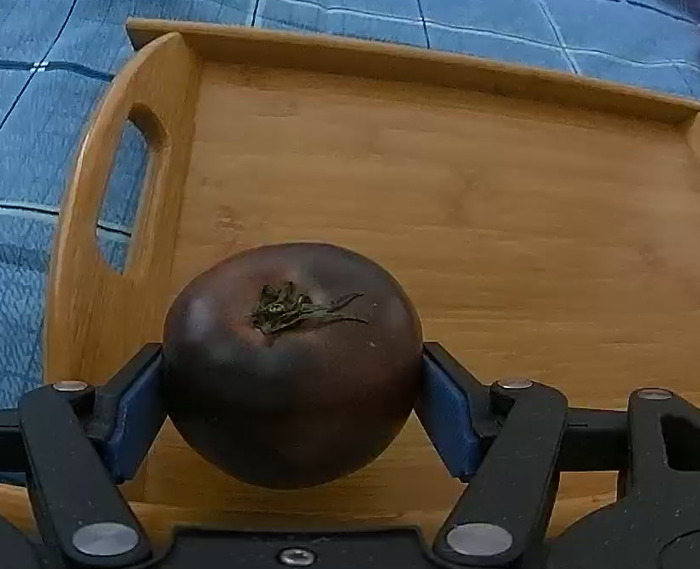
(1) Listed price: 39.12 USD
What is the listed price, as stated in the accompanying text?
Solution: The listed price is 39.12 USD.
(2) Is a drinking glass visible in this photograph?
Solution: No, there is no drinking glass visible in the photograph.
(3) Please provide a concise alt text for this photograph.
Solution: A gripper with blue pads holds a dark tomato over a wooden tray on a blue cloth.
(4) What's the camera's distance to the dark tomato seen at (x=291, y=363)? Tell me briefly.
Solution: Roughly 4.9 inches from the viewpoint.
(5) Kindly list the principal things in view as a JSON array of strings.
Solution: ["dark tomato", "wooden tray", "blue patterned cloth", "black gripper with blue pads"]
